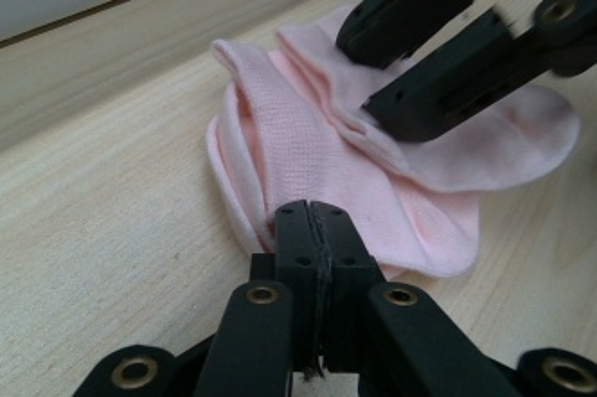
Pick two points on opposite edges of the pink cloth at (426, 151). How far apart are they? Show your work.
Real size ≈ 9.9 cm
Edges: (219, 116), (545, 172)
Apparent size = √((545 - 219)² + (172 - 116)²) = 331 px
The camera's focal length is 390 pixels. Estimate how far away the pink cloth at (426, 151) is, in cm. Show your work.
Distance = focal length · real size / apparent size = 390 · 9.9 / 331 = 11.7 cm
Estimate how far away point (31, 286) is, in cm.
9.8
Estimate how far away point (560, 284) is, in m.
0.127
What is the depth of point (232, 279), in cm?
10.8
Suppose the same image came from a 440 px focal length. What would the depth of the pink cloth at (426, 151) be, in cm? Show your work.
Distance = focal length · real size / apparent size = 440 · 9.9 / 331 = 13.2 cm
